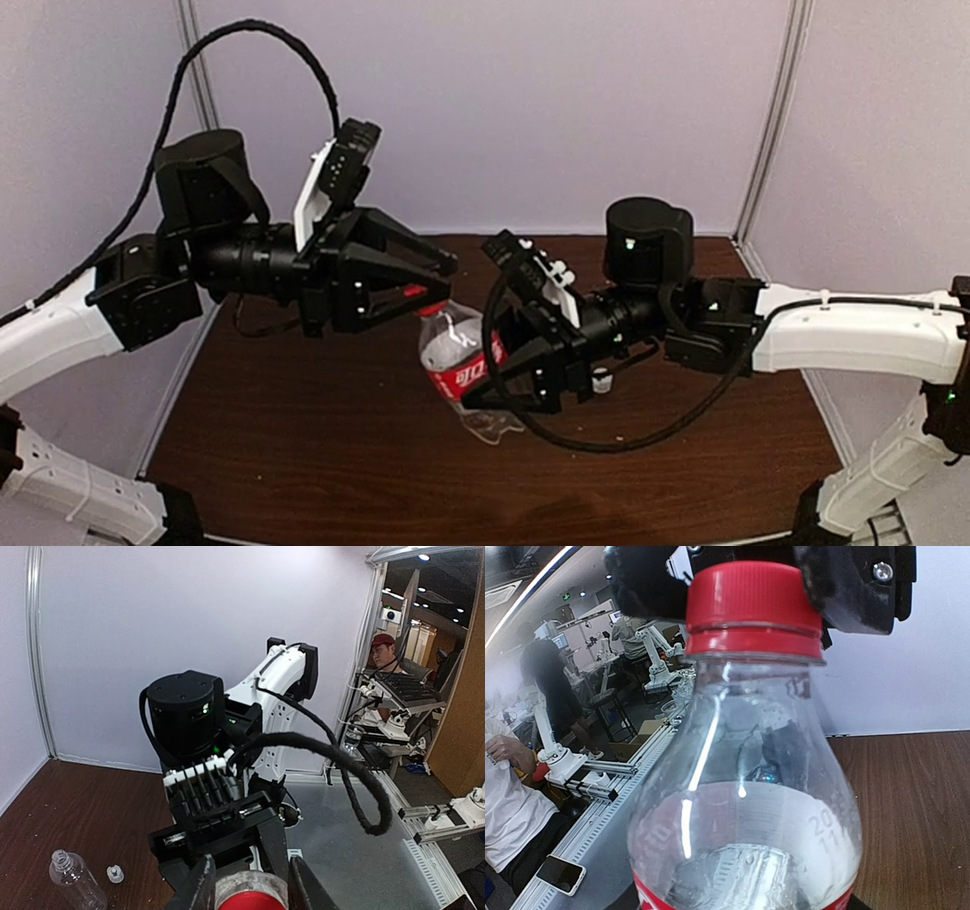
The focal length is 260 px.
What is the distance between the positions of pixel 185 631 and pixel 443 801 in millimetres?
2592

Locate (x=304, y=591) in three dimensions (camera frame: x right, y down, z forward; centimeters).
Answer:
(14.9, -38.2, 59.6)

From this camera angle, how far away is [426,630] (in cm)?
363.2

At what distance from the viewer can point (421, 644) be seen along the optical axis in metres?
3.78

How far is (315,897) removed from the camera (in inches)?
2.49

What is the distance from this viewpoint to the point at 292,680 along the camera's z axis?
0.41 metres

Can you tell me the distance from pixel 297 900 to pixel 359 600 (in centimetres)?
74.9

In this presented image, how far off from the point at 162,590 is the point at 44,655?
45.3 centimetres

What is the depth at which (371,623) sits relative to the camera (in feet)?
2.05

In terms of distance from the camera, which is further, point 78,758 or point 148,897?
point 78,758

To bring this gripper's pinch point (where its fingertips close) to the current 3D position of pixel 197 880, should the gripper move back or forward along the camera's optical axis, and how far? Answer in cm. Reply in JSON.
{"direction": "back", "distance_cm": 2.0}

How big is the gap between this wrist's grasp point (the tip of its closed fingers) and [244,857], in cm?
10.9

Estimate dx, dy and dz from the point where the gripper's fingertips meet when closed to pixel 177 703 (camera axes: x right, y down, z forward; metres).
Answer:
(-0.054, -0.077, 0.091)

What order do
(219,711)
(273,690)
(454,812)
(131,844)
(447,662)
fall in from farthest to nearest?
1. (447,662)
2. (454,812)
3. (131,844)
4. (273,690)
5. (219,711)

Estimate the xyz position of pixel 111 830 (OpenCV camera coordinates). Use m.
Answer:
(-0.340, 0.234, 0.536)

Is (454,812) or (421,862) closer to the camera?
(421,862)

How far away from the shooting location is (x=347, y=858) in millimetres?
555

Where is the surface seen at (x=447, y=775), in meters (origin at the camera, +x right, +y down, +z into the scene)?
(2.143, 0.430, 2.153)

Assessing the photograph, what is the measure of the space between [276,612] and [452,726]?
2657 mm

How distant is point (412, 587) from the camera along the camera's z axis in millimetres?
471

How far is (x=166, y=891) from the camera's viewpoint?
1.412 feet

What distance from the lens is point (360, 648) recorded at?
660 millimetres

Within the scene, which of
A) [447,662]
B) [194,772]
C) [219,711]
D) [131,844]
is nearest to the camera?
[194,772]

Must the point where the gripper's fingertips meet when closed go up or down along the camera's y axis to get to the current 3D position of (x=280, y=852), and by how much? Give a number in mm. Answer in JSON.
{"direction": "down", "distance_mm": 27}

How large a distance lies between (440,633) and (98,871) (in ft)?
18.45

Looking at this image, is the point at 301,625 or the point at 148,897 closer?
the point at 148,897

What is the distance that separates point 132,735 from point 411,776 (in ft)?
8.54
